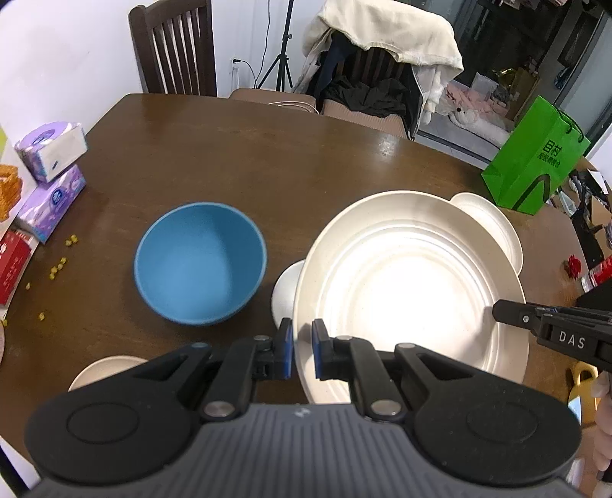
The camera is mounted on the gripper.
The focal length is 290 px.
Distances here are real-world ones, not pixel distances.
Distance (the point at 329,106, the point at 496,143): 2239 millimeters
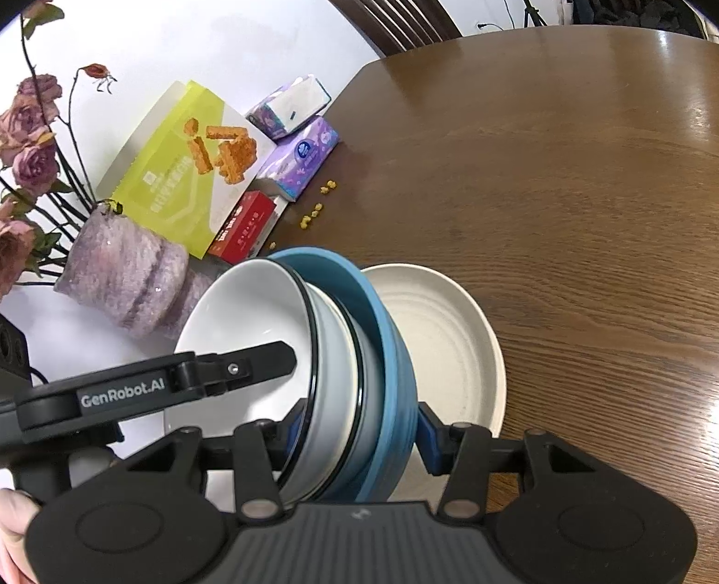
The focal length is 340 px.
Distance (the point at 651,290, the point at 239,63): 713 millimeters
